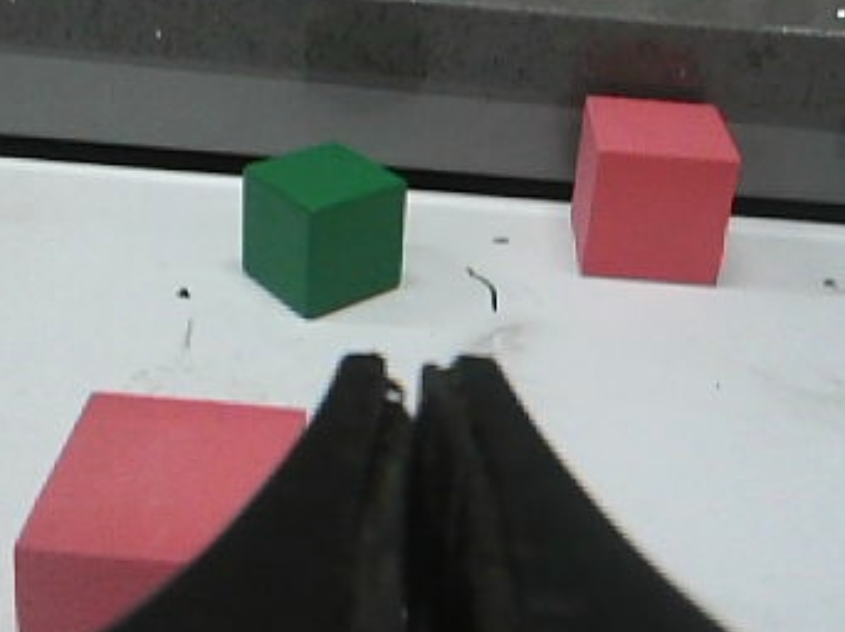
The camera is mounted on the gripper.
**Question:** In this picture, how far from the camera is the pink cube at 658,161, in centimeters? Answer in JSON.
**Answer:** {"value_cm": 50.0}

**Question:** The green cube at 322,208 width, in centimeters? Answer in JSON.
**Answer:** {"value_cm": 6.4}

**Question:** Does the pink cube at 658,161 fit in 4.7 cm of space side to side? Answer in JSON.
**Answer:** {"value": false}

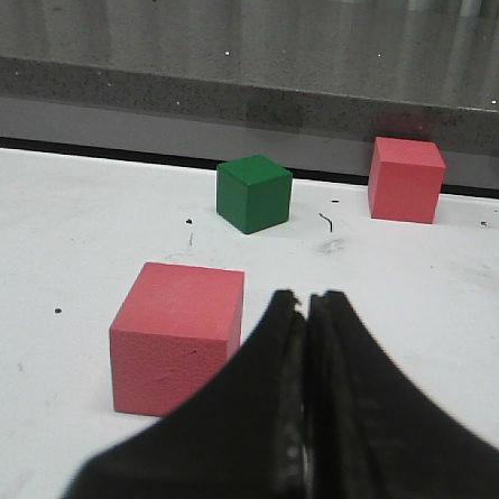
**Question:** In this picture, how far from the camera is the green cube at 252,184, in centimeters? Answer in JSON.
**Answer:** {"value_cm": 45.4}

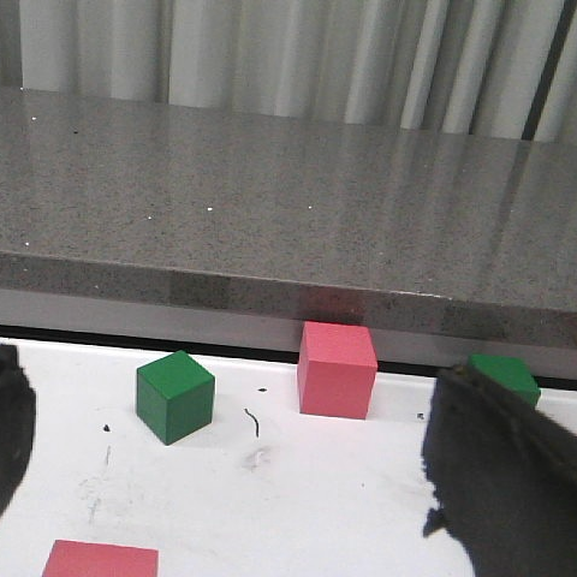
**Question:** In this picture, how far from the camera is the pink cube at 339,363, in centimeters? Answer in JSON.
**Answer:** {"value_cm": 50.0}

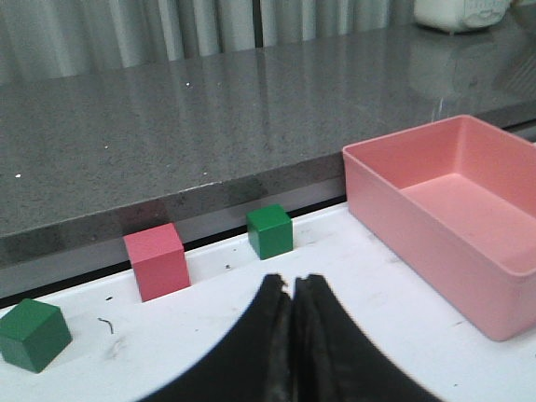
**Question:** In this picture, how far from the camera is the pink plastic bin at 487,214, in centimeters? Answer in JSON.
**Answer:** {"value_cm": 68.2}

